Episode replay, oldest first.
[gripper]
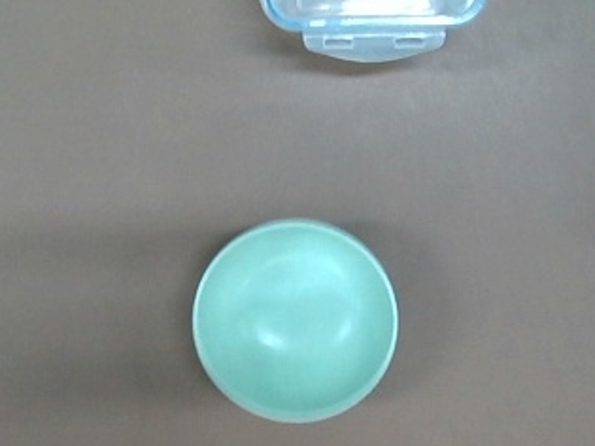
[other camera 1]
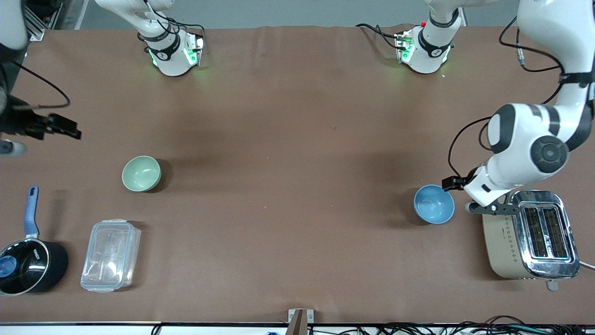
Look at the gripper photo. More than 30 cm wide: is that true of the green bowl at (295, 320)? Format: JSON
{"answer": false}
